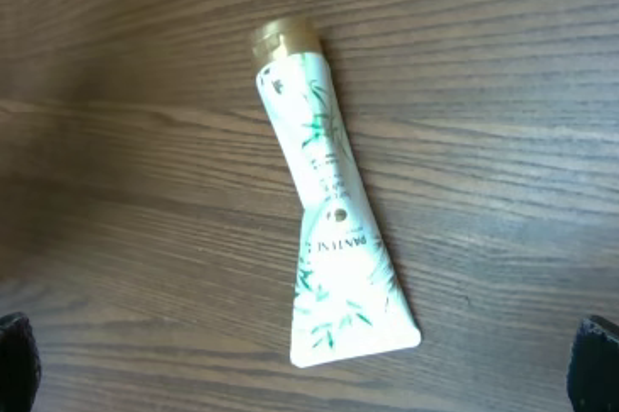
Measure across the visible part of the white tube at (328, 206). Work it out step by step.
Physical size: about 20.9 cm
Opposite edges: (294, 19), (356, 355)
Size in the image = sqrt((356 - 294)^2 + (355 - 19)^2) = 342 px
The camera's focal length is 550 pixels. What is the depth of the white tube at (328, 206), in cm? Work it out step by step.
Depth = focal length * physical size / size in the image = 550 * 20.9 / 342 = 33.6 cm
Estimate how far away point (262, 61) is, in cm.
35.5
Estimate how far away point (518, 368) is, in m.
0.30
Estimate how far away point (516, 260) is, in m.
0.31
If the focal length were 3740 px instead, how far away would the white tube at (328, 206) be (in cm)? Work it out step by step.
Depth = focal length * physical size / size in the image = 3740 * 20.9 / 342 = 228.6 cm
